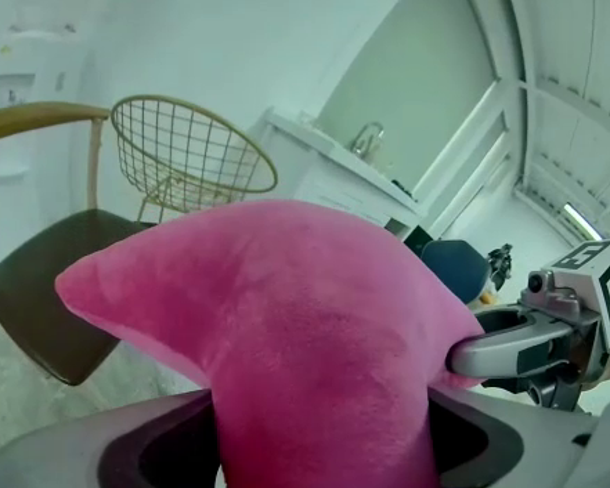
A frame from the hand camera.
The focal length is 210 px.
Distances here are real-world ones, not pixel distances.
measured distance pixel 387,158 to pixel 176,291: 1.8 metres
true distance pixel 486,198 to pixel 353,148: 3.4 metres
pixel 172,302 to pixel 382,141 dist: 1.6 metres
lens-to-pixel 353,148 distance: 1.2 metres
